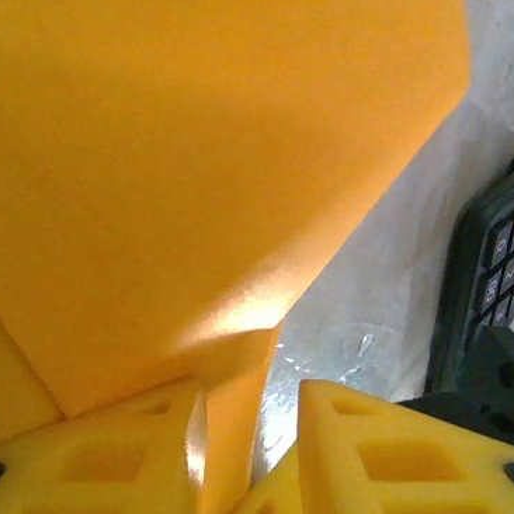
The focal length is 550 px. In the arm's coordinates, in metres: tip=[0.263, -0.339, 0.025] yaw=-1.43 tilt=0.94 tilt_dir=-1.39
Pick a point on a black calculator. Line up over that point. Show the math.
Black calculator: pixel (490, 282)
Where the gripper would land: (209, 383)
Gap right in the picture ≈ 0.148 m
Gap up in the picture ≈ -0.048 m, ignoring height (the point only appears above the landing spot because of the viewpoint)
Picture right, in the arm's axes = (cos(yaw), sin(yaw)) = (cos(-1.43), sin(-1.43)) = (0.140, -0.990)
Picture up, in the arm's axes = (-sin(yaw), cos(yaw)) = (0.990, 0.140)
Move = gap right × picture right + gap up × picture up = 0.148 × (0.140, -0.990) + (-0.048) × (0.990, 0.140) = (-0.027, -0.153) m
New position = tip + move = (0.263, -0.339) + (-0.027, -0.153) = (0.236, -0.492) m
Length of the move = √((-0.027)² + (-0.153)²) = 0.155 m
Lined up before moving (within 0.02 m)? 0.155 ≥ 0.02, so no
